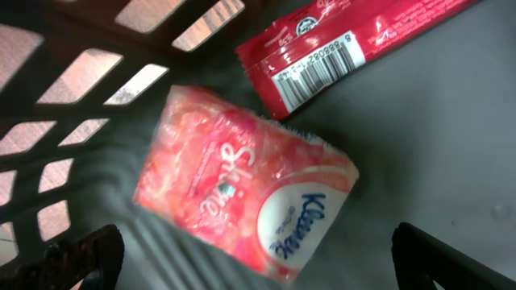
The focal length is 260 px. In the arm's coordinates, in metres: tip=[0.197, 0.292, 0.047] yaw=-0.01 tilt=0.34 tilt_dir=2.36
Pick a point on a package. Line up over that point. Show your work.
Package: at (247, 182)
Spot straight below the gripper: (256, 237)
Error right in the image: about -0.003 m
Error up in the image: about 0.021 m
Image right, in the arm's axes = (cos(yaw), sin(yaw)) = (cos(-0.01), sin(-0.01)) = (1.000, -0.010)
Image up, in the arm's axes = (-sin(yaw), cos(yaw)) = (0.010, 1.000)
Move = error right * image right + error up * image up = -0.003 * (1.000, -0.010) + 0.021 * (0.010, 1.000) = (-0.003, 0.021) m
Target = tip + move = (0.197, 0.292) + (-0.003, 0.021) = (0.194, 0.313) m
Length of the move = sqrt((-0.003)^2 + 0.021^2) = 0.021 m
Already lined up (within 0.02 m)? 0.021 >= 0.02, so no
